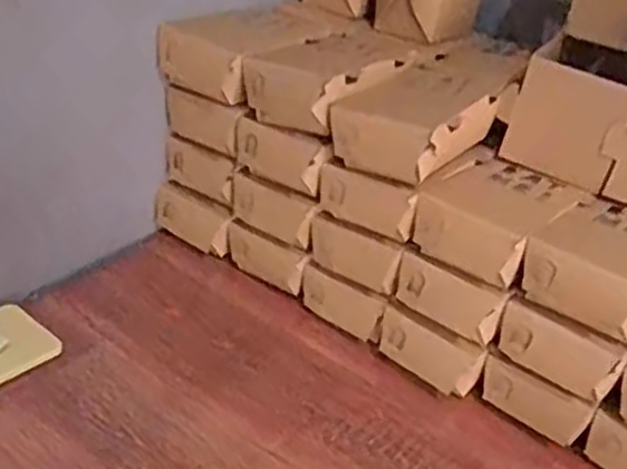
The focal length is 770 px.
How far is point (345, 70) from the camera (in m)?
0.680
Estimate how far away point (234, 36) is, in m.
0.701
